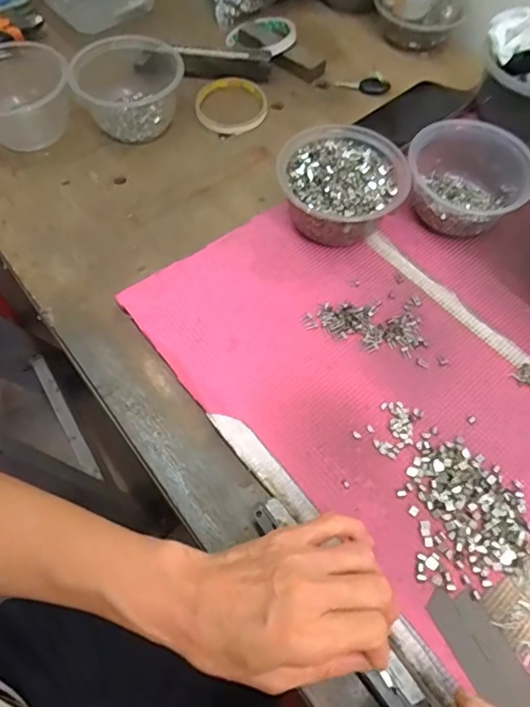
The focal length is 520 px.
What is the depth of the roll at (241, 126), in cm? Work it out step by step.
Edge pixels: (194, 106), (268, 106)
True size: about 8.6 cm
Apparent size = 268 - 194 = 74 px
Distance from the camera = focal length * true size / apparent size = 520 * 8.6 / 74 = 60.4 cm
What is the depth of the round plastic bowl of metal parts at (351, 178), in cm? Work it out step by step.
Edge pixels: (276, 176), (411, 176)
True size: about 12.7 cm
Apparent size = 411 - 276 = 135 px
Distance from the camera = focal length * true size / apparent size = 520 * 12.7 / 135 = 48.9 cm
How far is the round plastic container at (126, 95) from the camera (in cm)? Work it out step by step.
Edge pixels: (68, 76), (184, 76)
True size: about 12.7 cm
Apparent size = 184 - 68 = 116 px
Distance from the camera = focal length * true size / apparent size = 520 * 12.7 / 116 = 56.9 cm
